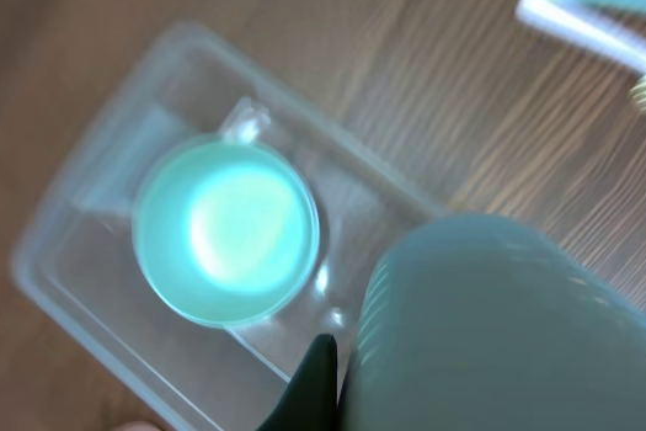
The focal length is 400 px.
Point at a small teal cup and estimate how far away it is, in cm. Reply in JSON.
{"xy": [228, 229], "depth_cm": 30.5}
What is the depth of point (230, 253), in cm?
30.4
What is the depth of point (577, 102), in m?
0.293
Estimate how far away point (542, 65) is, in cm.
29.6
